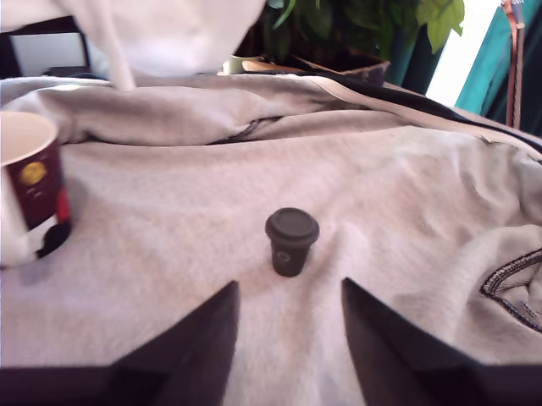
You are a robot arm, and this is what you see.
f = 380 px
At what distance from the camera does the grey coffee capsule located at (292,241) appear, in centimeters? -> 20.3 cm
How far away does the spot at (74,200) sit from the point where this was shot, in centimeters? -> 29.8 cm
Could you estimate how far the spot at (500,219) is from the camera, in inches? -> 11.7 in
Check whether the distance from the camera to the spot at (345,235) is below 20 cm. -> no
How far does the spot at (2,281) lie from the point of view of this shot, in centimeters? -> 23.7 cm
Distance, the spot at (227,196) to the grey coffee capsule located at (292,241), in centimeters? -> 12.3 cm
